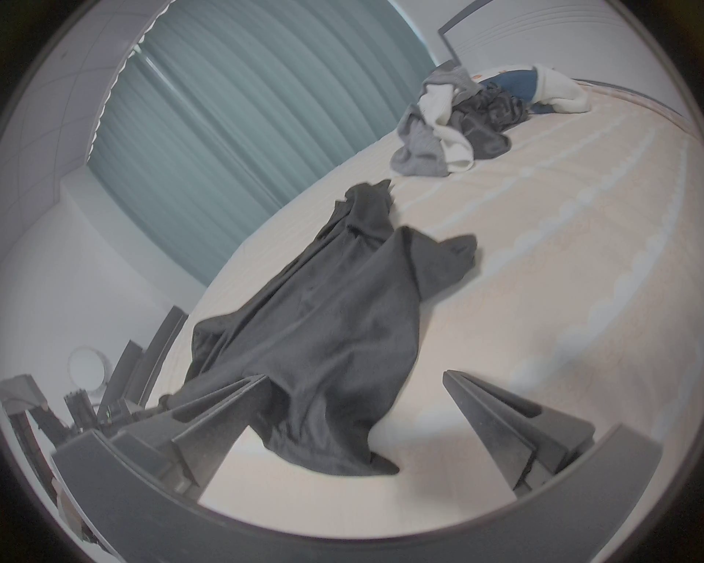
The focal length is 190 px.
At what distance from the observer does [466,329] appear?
106 mm

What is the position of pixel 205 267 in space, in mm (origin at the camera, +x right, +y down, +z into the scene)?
(-1815, -178, 2008)

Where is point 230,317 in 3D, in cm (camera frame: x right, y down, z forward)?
(-24.3, 7.3, 34.2)

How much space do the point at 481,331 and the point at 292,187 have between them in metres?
1.710

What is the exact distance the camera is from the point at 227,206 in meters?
1.536

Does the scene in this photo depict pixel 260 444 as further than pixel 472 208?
No

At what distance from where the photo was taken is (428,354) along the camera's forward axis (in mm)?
111

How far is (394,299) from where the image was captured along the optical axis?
0.129 m

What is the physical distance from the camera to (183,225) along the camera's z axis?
1.609 m

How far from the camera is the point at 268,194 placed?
150.4 centimetres

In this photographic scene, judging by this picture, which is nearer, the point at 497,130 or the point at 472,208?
the point at 472,208

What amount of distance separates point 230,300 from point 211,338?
169 mm

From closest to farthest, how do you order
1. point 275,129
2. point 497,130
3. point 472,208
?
point 472,208 → point 497,130 → point 275,129

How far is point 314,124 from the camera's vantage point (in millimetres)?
1154

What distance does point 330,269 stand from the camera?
0.236 m

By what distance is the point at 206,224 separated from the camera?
1.642 meters

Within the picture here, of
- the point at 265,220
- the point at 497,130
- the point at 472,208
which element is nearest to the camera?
the point at 472,208

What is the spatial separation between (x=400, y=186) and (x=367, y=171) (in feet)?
0.872

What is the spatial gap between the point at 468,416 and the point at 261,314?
0.271m

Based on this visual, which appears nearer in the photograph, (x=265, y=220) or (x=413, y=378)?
(x=413, y=378)

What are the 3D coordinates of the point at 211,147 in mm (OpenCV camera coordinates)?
(-1179, -1129, 1160)

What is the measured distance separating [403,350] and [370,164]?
0.609 metres

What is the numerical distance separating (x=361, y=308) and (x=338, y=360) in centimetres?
3.9
